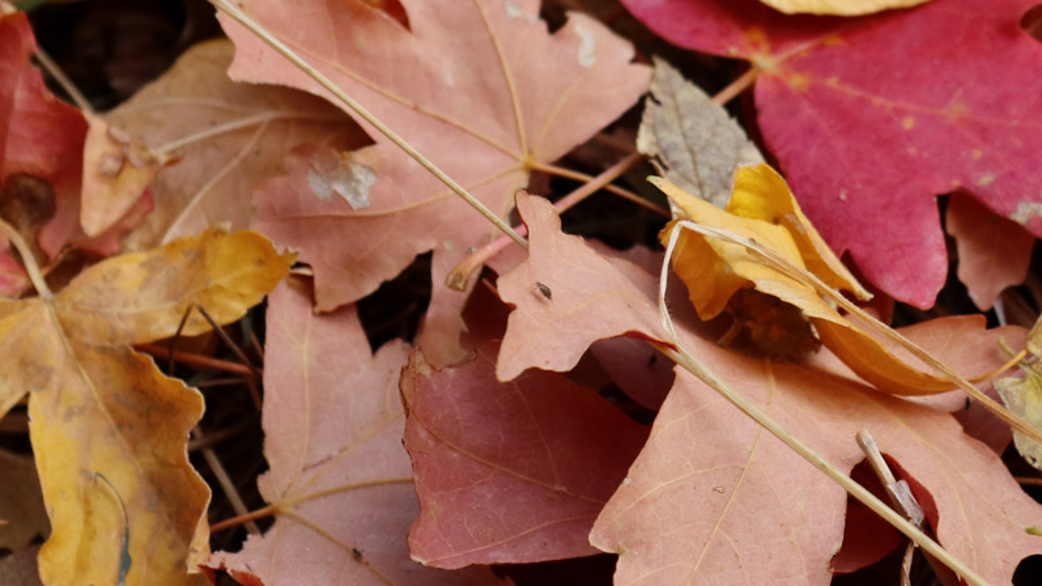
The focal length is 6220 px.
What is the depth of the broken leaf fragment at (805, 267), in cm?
62.6
